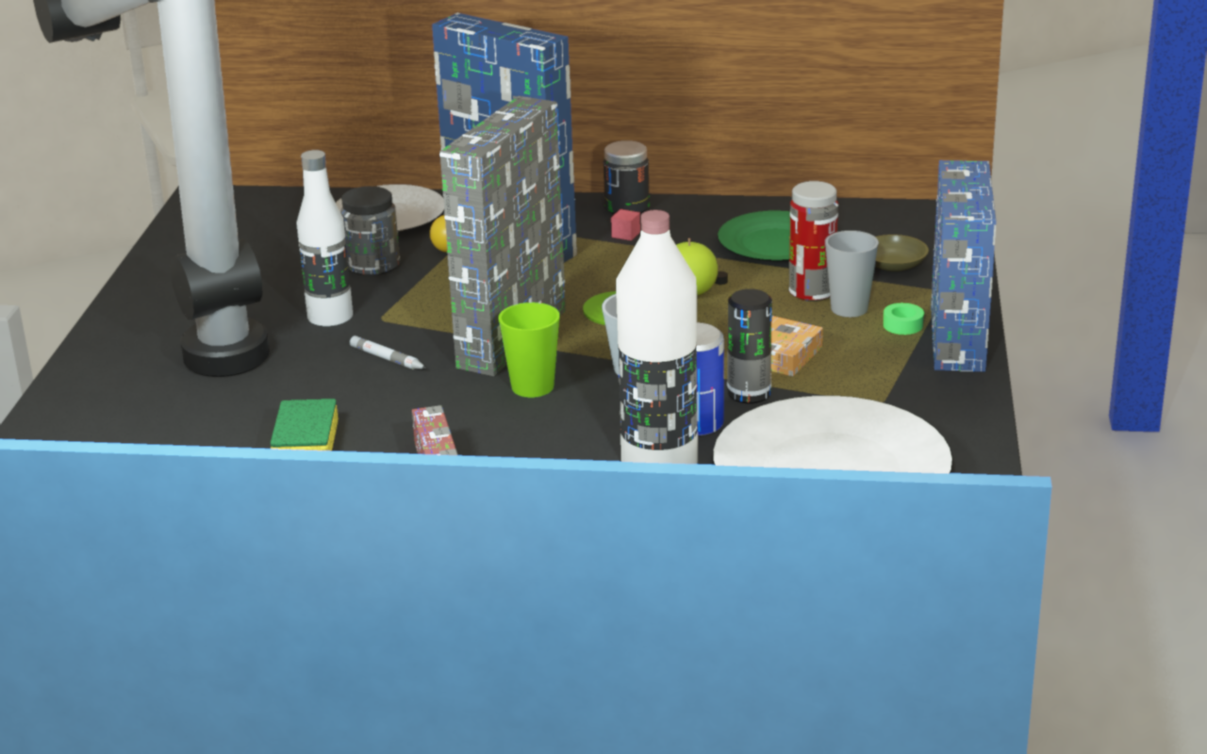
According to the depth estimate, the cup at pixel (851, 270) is 2.58m from the camera.
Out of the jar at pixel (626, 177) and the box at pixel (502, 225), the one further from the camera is the jar.
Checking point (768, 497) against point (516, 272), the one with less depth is point (768, 497).
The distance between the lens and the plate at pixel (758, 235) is 2.84m.
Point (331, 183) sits 3.14m from the camera.
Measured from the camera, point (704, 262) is 2.65m away.
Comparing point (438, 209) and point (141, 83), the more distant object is point (141, 83).
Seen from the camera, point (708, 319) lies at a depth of 2.63m.
